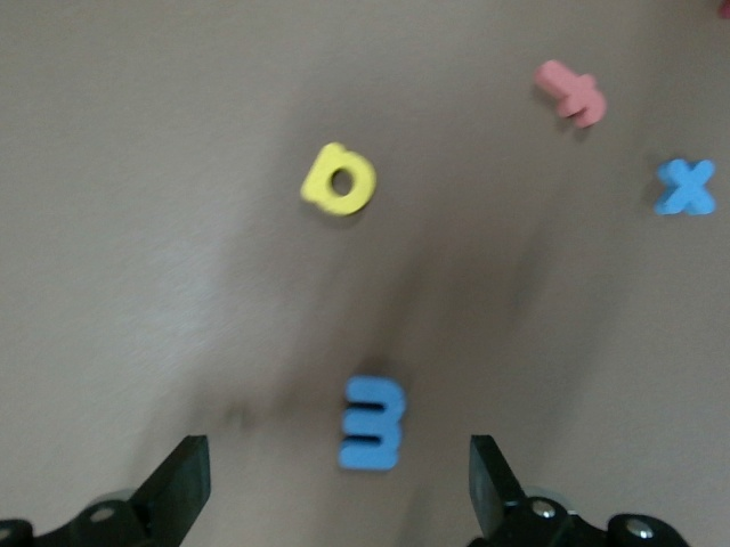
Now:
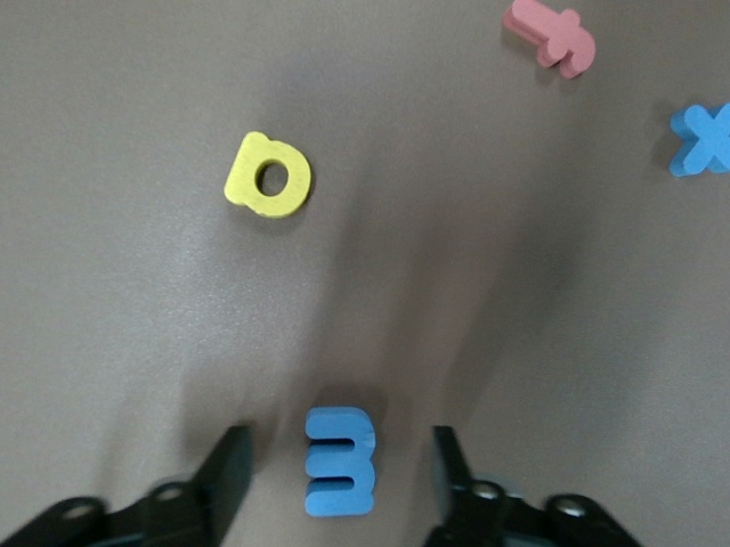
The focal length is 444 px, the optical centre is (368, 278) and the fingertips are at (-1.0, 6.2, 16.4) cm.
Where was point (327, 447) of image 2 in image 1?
[362, 409]
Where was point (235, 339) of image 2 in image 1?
[292, 311]
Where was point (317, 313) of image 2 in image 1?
[365, 297]
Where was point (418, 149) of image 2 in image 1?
[458, 171]
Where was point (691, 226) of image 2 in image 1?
[668, 255]
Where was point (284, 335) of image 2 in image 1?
[335, 313]
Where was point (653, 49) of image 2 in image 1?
[648, 112]
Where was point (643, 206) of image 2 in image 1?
[631, 236]
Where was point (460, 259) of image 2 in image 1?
[484, 264]
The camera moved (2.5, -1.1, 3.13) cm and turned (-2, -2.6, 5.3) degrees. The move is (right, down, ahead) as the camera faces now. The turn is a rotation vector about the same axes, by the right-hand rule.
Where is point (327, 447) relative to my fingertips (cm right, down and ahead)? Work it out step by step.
In image 1: (362, 409)
Lens distortion: small
With the camera's turn undone = (362, 409) rotated by (2, 2.6, -5.3) degrees = (393, 392)
Disparity in x = 393 - 327 = 66 px
Pixels from centre = 393 - 368 = 25 px
Depth = (focal length × move right - pixels from centre × move ahead) / disparity = (444 × 2.5 - 25 × 3.13) / 66 = (1110 - 78.25) / 66 = 1031.75 / 66 = 15.6 cm
Right of the camera = (x - centre x) × depth / focal length = (327 - 368) × 15.6 / 444 = -1.4 cm
Down from the camera = (y - centre y) × depth / focal length = (447 - 278) × 15.6 / 444 = 5.9 cm
From the fingertips = (right, down, depth) - fingertips = (-1.4, 5.9, 15.6) - (-1.0, 6.2, 16.4) = (-0.4, -0.3, -0.8) cm
Is that point where the fingertips would close? yes
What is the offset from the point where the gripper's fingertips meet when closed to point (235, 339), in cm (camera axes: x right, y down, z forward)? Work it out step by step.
In image 1: (292, 311)
Lens distortion: small
With the camera's turn undone = (292, 311) rotated by (2, 2.6, -5.3) degrees = (315, 301)
Disparity in x = 315 - 235 = 80 px
Pixels from centre = 315 - 368 = -53 px
Depth = (focal length × move right - pixels from centre × move ahead) / disparity = (444 × 2.5 - (-53) × 3.13) / 80 = (1110 - (-165.89)) / 80 = 1275.89 / 80 = 15.9 cm
Right of the camera = (x - centre x) × depth / focal length = (235 - 368) × 15.9 / 444 = -4.8 cm
Down from the camera = (y - centre y) × depth / focal length = (339 - 278) × 15.9 / 444 = 2.2 cm
From the fingertips = (right, down, depth) - fingertips = (-4.8, 2.2, 15.9) - (-1.0, 6.2, 16.4) = (-3.8, -4.0, -0.5) cm
Is that point where the fingertips would close? no
